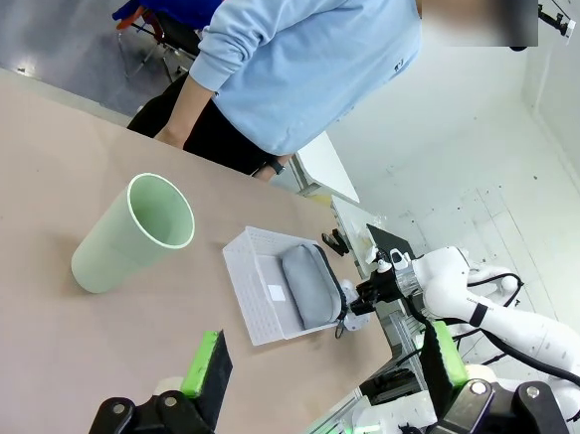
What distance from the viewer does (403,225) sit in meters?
3.379

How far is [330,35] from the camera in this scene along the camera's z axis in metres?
0.667

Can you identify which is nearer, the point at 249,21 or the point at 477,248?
the point at 249,21

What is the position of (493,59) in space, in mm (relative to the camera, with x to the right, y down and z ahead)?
(1631, -1287, 2385)

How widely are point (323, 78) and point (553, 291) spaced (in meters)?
2.941

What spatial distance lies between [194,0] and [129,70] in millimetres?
705

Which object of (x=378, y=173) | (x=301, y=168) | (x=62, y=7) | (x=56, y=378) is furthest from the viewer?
(x=378, y=173)

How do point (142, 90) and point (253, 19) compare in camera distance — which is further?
point (142, 90)

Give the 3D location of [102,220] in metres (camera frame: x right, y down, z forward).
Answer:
(-0.195, 0.003, 0.343)

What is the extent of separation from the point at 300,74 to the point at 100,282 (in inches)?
22.54

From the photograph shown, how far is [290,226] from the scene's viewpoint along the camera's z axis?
0.971m

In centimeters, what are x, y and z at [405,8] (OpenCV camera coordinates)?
(24.4, -44.9, 65.5)

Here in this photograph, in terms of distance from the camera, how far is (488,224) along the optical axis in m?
2.937

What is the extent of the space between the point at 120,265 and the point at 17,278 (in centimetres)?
13.1

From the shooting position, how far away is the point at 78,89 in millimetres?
1716

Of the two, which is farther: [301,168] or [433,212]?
[433,212]

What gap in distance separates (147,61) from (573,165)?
3.759 m

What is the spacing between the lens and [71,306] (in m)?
0.366

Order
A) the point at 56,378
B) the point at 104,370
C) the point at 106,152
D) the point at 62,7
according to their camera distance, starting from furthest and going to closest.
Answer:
the point at 62,7, the point at 106,152, the point at 104,370, the point at 56,378

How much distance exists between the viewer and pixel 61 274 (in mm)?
373

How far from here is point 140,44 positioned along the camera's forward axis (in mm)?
2480

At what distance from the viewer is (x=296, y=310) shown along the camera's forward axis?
2.554ft

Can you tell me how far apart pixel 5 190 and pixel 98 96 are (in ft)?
5.976
